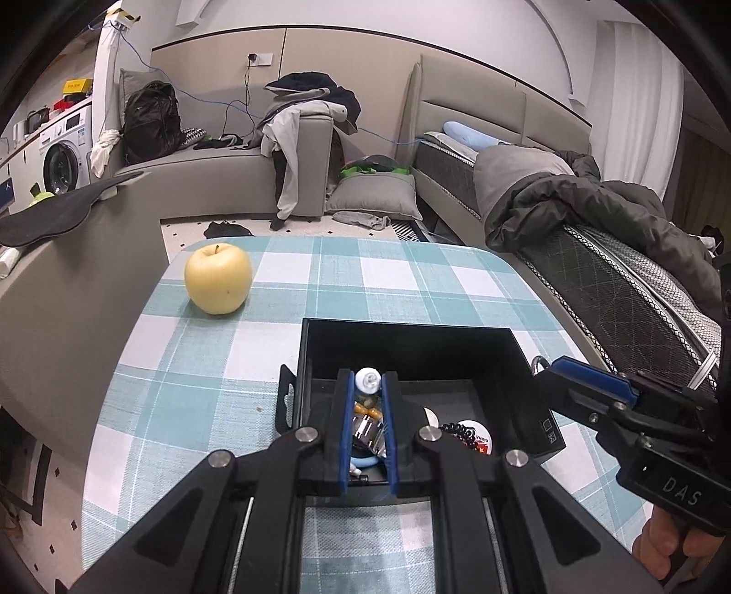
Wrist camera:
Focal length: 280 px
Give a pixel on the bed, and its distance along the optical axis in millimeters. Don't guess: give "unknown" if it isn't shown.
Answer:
594,238, 512 mm
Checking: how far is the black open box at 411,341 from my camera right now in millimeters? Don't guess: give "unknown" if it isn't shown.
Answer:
about 218 mm
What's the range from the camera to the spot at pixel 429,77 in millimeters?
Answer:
about 1287 mm
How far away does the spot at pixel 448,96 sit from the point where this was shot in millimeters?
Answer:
about 1373 mm
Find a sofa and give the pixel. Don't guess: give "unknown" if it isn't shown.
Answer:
219,178
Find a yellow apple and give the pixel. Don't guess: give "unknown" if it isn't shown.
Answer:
218,283
